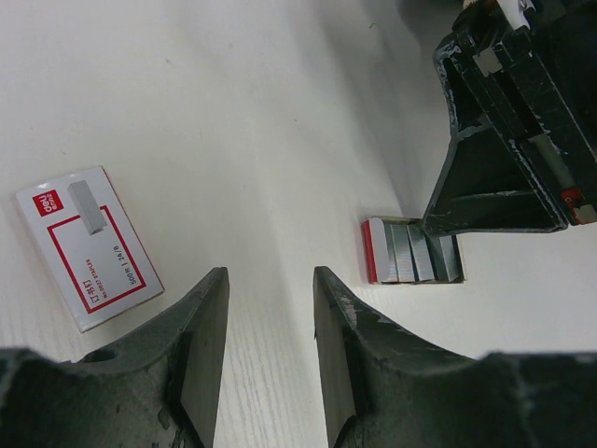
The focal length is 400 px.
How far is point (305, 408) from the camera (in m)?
0.207
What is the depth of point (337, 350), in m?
0.091
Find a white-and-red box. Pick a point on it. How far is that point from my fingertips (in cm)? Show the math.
Where the fingertips would meet: pixel (270, 275), depth ≈ 14.9 cm
White-and-red box: pixel (76, 217), depth ≈ 18.1 cm
Ahead = object depth − fingertip depth = 18.1 − 14.9 = 3.2 cm
Right of the fingertips ≈ -8.8 cm
Down from the fingertips ≈ -2.2 cm
Total distance = √(ahead² + right² + down²) = √(3.2² + (-8.8)² + (-2.2)²) = 9.6 cm
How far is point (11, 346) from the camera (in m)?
0.172
